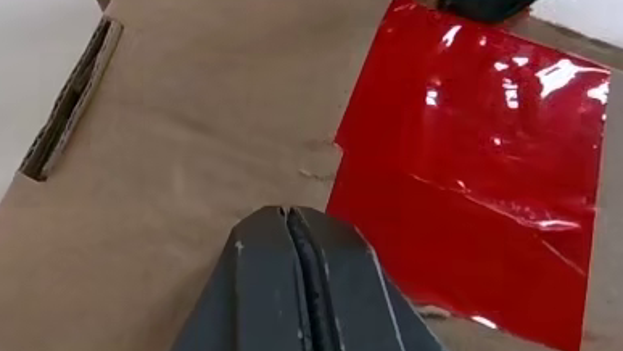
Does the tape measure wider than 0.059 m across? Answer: no
